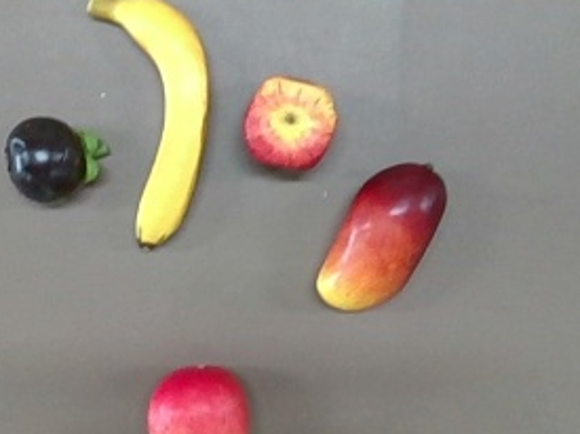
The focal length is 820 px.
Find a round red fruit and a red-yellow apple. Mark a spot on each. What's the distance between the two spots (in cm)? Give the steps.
Round red fruit: pixel (199, 420), depth ≈ 57.6 cm
Red-yellow apple: pixel (290, 127), depth ≈ 56.1 cm
Offset in the image plane ≈ 21.4 cm
Depth offset = 57.6 − 56.1 = 1.5 cm
Total distance = √(offset in the image plane² + depth offset²) = √(21.4² + 1.5²) = 21.5 cm
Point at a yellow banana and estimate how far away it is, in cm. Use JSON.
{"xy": [174, 112], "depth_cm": 59.4}
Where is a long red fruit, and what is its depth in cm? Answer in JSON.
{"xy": [380, 239], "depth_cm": 57.2}
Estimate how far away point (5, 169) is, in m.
0.631
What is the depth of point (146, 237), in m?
0.606
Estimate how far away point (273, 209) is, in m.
0.628
